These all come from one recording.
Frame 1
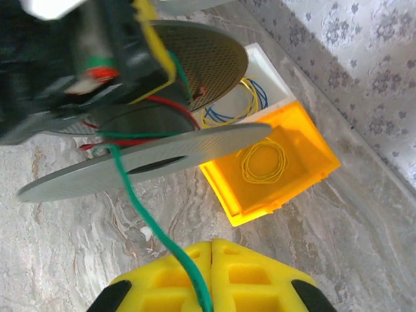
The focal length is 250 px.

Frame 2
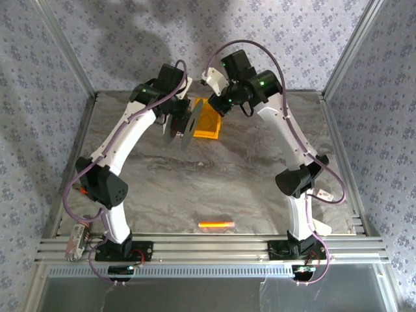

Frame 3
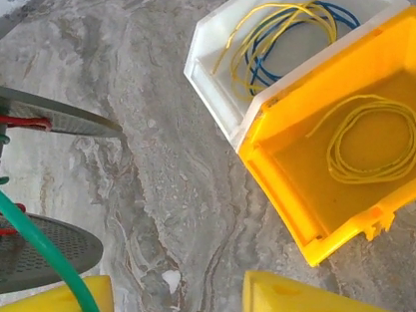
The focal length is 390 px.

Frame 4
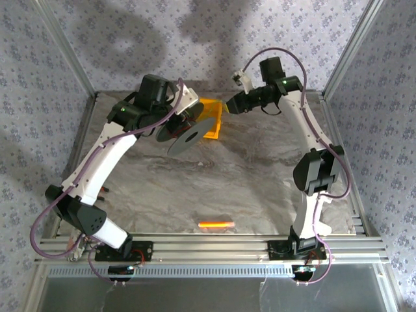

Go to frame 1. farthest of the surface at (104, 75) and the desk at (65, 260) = The desk at (65, 260)
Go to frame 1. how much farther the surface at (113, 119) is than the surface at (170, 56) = 0.025 metres
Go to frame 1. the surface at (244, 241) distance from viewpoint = 0.407 metres
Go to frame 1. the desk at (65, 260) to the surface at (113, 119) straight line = 0.296 metres
